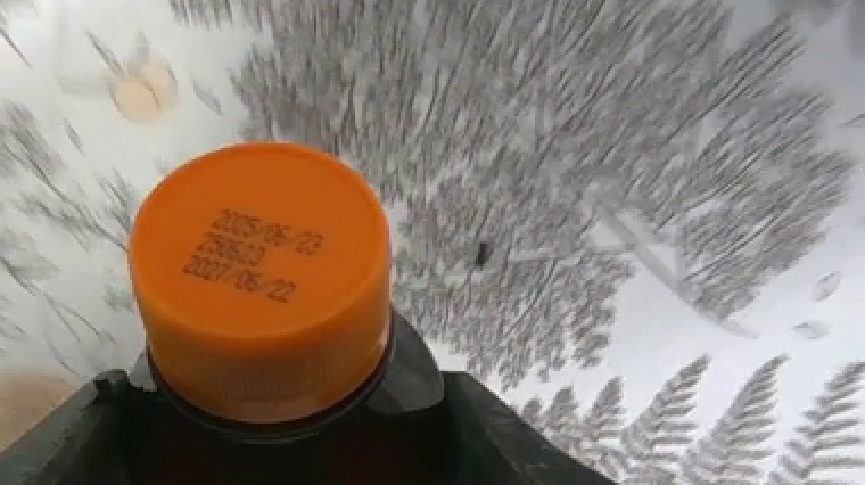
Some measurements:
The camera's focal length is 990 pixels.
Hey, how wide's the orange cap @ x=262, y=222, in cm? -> About 2.8cm
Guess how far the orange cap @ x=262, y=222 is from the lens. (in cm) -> About 11.1cm
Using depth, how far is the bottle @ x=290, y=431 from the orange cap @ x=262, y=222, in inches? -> About 1.0in
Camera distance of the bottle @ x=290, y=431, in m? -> About 0.115m
